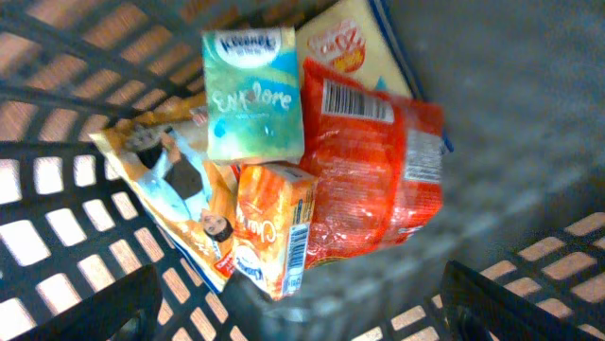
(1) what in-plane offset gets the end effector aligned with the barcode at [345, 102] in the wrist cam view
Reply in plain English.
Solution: To aim the arm at the barcode at [345, 102], jog it 2.5 cm right and 2.9 cm up.
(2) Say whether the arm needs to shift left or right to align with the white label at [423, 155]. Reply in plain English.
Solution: Relative to the end effector, the white label at [423, 155] falls on the right.
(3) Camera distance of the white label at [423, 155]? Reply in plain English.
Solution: From where the picture was taken, the white label at [423, 155] is about 18.7 cm away.
